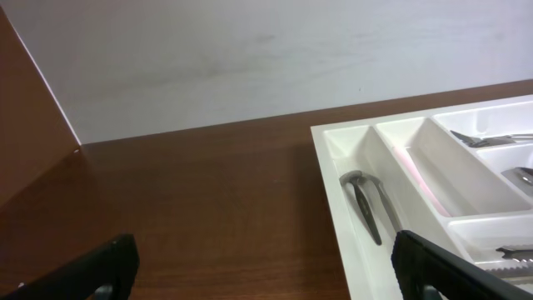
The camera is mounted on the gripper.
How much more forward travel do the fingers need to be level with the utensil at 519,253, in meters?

0.096 meters

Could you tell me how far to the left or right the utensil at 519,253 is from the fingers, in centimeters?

right 21.5 centimeters

